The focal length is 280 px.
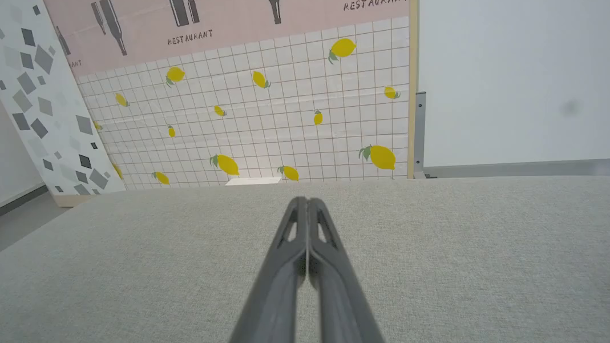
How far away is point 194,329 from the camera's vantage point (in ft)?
0.81

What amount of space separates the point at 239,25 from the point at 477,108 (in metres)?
0.85

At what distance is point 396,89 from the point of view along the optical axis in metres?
0.87

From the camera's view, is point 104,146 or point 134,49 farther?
point 104,146

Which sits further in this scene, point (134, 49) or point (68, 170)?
point (68, 170)

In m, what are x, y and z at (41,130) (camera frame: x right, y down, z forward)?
(-1.263, -0.196, 1.281)

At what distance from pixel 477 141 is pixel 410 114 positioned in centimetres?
34.6

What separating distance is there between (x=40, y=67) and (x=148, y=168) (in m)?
0.60

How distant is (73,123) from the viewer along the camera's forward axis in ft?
3.96

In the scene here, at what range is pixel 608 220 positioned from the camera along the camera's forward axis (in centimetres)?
30.2

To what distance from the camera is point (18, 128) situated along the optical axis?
4.320 feet

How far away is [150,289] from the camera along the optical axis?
11.73 inches

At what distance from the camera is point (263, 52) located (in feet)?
2.97

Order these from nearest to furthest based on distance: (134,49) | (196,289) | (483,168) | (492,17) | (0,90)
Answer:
(196,289) → (492,17) → (134,49) → (483,168) → (0,90)

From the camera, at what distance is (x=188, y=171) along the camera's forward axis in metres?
1.18

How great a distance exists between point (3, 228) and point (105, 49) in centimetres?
122.4

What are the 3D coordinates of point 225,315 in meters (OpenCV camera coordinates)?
(-0.074, 0.133, 0.254)

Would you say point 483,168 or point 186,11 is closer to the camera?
point 186,11

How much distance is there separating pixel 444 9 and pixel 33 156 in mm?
1952

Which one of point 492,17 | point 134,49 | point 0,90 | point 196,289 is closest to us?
point 196,289

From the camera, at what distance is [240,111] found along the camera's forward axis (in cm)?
100.9

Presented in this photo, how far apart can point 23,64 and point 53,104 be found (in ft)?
0.64

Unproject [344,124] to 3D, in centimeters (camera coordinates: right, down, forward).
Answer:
(13.3, -15.7, 94.8)
